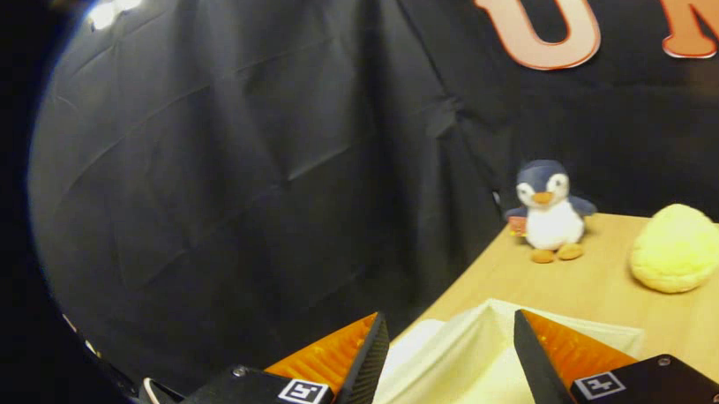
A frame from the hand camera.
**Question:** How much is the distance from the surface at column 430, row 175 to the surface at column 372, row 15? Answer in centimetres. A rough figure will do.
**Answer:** 64 cm

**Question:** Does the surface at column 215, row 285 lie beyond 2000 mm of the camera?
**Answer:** no

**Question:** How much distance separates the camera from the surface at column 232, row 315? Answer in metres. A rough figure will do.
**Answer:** 0.74 m

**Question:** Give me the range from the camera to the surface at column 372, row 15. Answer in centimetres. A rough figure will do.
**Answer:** 75 cm

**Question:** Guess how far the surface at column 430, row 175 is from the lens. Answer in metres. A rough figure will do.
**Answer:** 0.89 m

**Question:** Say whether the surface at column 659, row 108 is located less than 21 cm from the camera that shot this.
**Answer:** no

